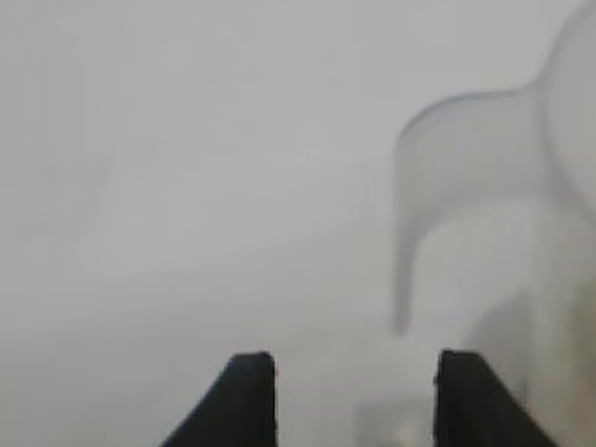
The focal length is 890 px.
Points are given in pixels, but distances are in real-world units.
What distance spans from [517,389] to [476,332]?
1.5cm

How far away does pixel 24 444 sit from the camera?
0.179 m

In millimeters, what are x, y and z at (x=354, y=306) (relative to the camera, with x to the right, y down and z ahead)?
(12, 18, 193)

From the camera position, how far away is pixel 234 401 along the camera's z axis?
10.4cm

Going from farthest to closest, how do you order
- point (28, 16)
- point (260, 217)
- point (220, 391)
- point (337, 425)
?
point (28, 16) → point (260, 217) → point (337, 425) → point (220, 391)

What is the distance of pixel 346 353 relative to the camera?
0.184m

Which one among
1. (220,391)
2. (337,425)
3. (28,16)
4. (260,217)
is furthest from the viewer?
(28,16)

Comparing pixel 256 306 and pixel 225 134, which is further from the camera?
pixel 225 134

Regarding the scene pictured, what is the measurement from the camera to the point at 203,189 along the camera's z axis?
8.84 inches

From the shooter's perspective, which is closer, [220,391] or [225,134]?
[220,391]

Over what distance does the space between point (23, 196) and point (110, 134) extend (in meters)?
0.029

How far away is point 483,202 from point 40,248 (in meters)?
0.106

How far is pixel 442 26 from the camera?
0.260 m

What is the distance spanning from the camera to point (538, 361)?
7.03 inches

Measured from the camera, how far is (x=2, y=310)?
0.205 meters

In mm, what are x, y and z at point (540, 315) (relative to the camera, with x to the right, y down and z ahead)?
(51, 19, 185)

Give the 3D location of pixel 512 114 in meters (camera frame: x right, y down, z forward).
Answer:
(0.056, -0.029, 0.230)

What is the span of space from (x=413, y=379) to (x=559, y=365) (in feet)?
0.095

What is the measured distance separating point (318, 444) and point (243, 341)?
0.030m

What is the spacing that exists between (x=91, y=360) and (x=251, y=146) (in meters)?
0.071

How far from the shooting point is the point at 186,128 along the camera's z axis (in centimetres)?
24.2

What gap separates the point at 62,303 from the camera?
0.204 meters
